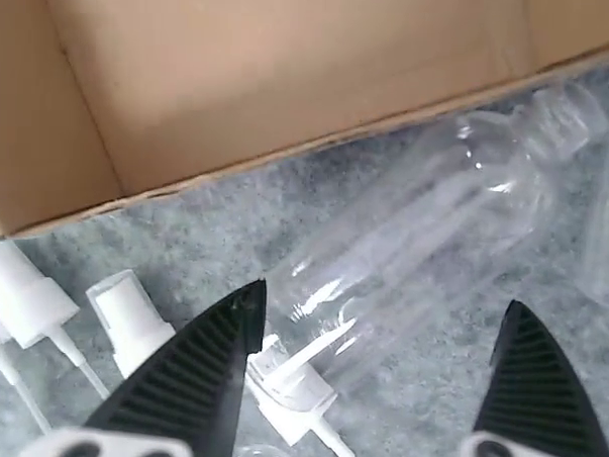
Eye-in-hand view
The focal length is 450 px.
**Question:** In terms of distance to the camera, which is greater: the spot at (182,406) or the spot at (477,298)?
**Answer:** It's the spot at (477,298).

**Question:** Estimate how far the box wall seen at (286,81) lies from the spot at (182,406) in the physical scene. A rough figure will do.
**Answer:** That's roughly 115mm.

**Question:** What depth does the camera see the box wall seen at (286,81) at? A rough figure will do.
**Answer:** 163mm, roughly.

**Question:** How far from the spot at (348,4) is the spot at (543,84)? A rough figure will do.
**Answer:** Best guess: 67mm.

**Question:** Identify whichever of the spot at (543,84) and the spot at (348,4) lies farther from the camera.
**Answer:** I think the spot at (348,4).

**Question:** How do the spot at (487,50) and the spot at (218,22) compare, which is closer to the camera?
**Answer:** It's the spot at (487,50).

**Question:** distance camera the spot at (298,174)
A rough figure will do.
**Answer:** Approximately 156mm.

